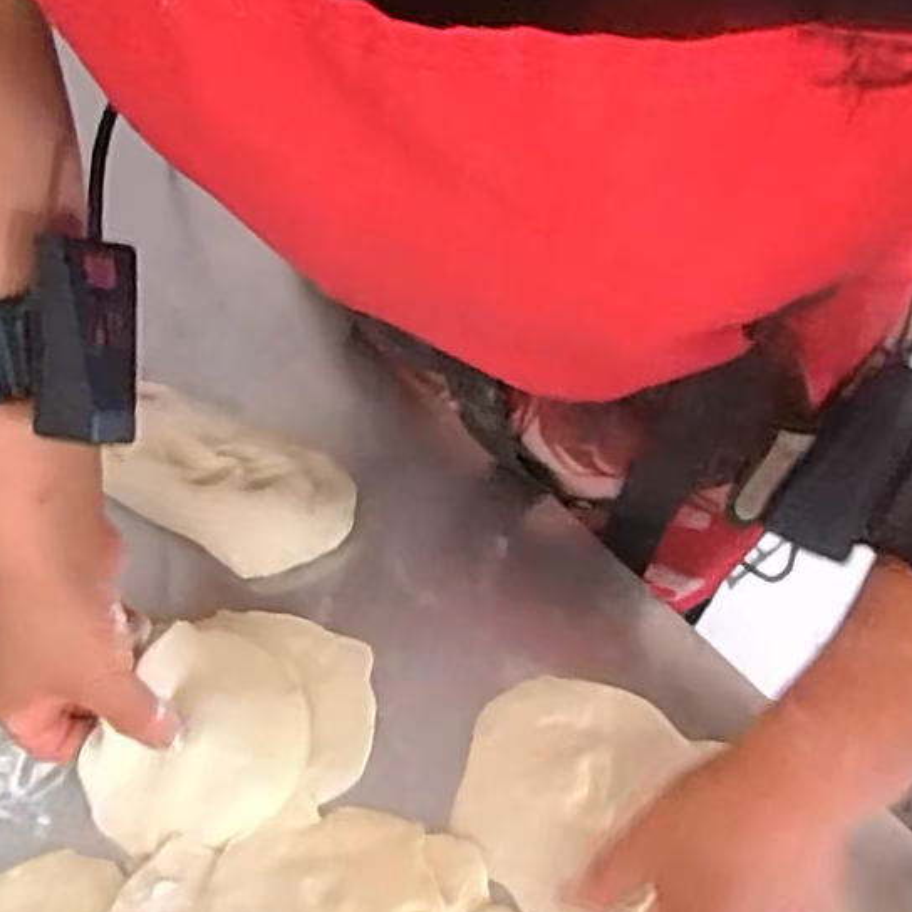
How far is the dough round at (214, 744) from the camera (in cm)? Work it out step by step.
Opposite edges: (205, 622), (205, 846)
True size ≈ 10.4 cm
Size in pixels = 846 - 622 = 224 px
Focal length ≈ 1010 px
Distance = focal length * true size / size in pixels = 1010 * 10.4 / 224 = 46.9 cm
